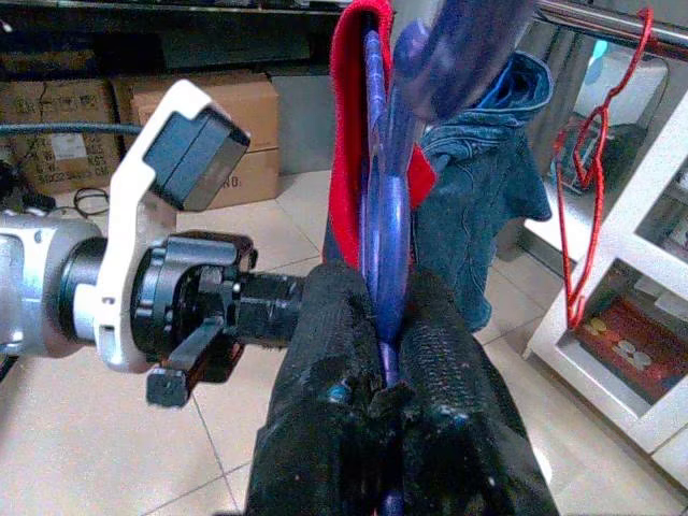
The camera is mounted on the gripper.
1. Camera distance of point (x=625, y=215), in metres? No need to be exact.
0.87 metres
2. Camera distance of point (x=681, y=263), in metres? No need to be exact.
0.82 metres
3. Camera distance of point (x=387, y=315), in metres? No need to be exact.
0.07 metres
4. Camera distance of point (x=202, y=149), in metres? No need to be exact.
0.17 metres
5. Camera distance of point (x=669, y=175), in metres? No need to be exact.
0.81 metres
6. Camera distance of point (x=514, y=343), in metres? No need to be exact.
1.17 metres
